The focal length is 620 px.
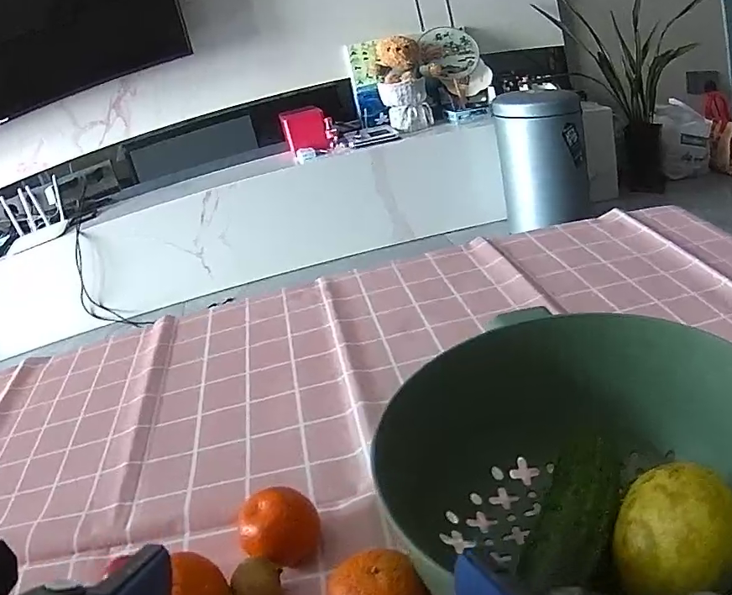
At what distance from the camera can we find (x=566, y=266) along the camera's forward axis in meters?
0.579

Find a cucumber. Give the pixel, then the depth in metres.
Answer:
[572,507], 0.255 metres

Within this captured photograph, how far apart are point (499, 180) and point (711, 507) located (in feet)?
5.603

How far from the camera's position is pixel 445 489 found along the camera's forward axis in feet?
1.003

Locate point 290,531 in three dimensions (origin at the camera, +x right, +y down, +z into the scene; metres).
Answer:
(-0.037, 0.115, 0.295)

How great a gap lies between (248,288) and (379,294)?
1246mm

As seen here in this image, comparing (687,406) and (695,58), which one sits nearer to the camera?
(687,406)

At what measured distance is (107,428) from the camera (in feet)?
1.541

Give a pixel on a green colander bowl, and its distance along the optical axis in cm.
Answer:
(593, 355), 32.7 cm

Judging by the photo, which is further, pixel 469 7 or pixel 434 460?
pixel 469 7

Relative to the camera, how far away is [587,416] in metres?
0.332

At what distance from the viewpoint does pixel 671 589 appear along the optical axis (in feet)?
0.679

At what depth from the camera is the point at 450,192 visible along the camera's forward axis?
1836mm

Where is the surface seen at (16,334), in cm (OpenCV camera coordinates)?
(-106.8, 7.9, 172.7)

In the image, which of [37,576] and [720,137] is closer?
[37,576]

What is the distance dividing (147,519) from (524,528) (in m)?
0.224

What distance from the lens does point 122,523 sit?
0.353m

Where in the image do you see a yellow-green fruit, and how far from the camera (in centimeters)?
[681,532], 21.2 centimeters

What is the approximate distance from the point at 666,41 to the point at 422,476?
2.309 metres

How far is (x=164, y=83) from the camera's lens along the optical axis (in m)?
1.804
